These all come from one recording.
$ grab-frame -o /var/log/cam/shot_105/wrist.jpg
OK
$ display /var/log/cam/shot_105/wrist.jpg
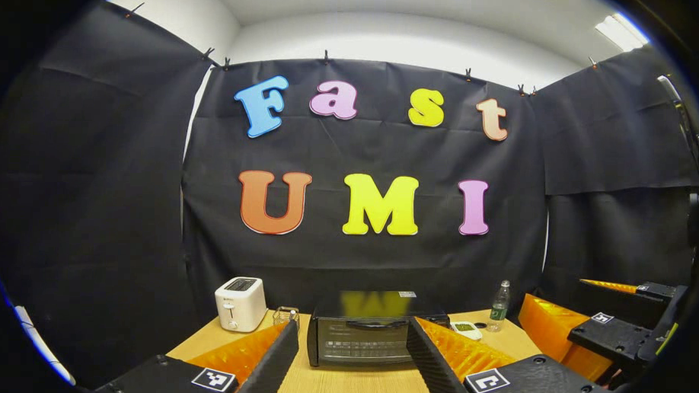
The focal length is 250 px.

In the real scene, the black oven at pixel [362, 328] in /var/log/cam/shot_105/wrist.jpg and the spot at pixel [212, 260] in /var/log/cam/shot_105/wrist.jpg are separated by 79 centimetres, point to point.
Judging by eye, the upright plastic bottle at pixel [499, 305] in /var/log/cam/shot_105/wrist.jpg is 61 centimetres from the camera.
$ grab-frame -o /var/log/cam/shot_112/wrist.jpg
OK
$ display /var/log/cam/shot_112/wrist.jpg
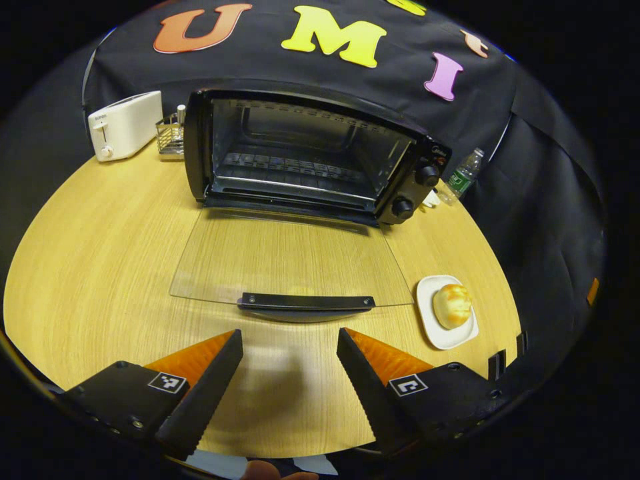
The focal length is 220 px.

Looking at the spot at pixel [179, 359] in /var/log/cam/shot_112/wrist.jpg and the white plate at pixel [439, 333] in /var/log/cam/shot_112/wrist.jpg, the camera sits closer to the spot at pixel [179, 359] in /var/log/cam/shot_112/wrist.jpg.
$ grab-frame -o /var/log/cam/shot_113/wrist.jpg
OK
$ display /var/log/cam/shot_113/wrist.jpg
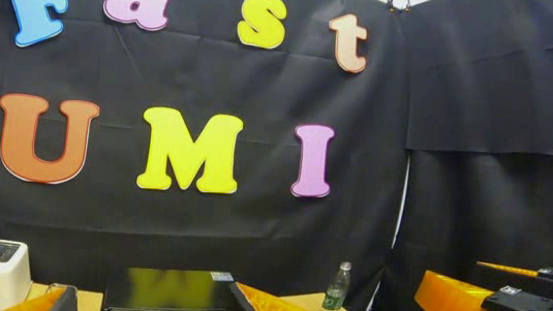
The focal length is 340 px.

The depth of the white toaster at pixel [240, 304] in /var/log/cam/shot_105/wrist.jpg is 61 centimetres.
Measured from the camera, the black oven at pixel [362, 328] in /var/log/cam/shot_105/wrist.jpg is 47 centimetres away.
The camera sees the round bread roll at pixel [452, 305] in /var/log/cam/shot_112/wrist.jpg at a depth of 24 centimetres.
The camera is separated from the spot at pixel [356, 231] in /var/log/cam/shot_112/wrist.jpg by 34 centimetres.
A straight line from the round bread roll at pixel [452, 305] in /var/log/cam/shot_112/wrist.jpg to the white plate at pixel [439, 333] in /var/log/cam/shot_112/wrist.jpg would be 5 centimetres long.
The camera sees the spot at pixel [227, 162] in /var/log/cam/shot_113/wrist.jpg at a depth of 110 centimetres.
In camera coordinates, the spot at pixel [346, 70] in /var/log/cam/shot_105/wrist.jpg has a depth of 116 centimetres.
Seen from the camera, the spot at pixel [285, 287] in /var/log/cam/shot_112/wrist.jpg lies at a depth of 24 centimetres.
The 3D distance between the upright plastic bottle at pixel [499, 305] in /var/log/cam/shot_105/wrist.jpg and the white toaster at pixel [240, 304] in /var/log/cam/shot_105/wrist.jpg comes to 82 centimetres.
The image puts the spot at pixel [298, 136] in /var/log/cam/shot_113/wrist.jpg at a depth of 119 centimetres.
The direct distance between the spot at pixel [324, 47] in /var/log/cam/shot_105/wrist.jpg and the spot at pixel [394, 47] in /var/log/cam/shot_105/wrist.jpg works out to 41 centimetres.
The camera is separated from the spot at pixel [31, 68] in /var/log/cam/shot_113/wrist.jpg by 80 centimetres.
